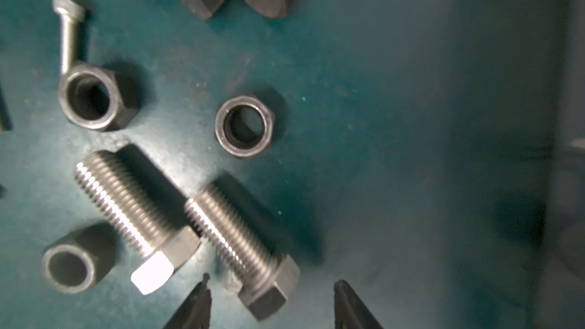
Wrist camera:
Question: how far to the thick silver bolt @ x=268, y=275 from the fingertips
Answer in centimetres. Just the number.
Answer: 1.2

